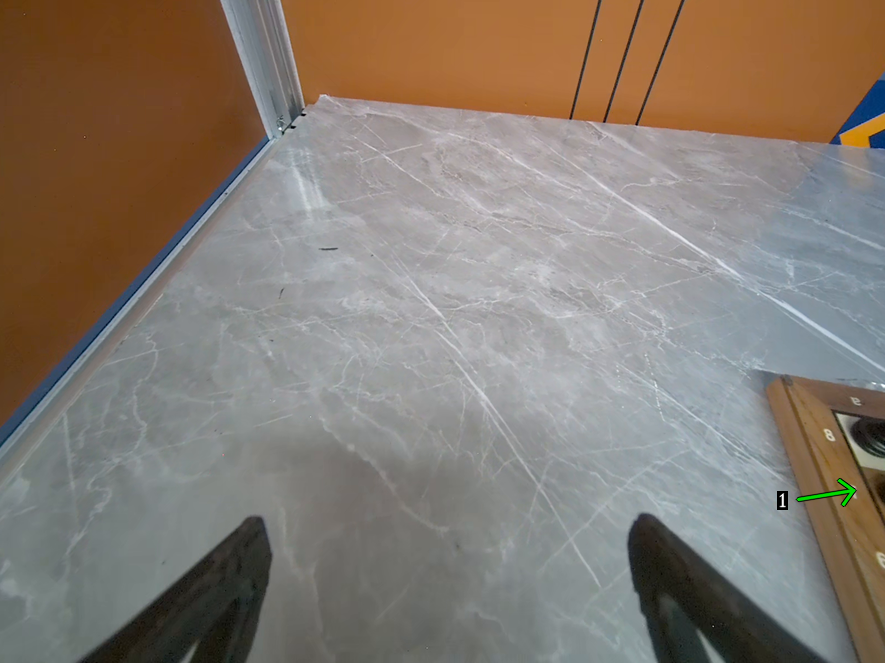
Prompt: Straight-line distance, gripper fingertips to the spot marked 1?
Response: 7.5 in

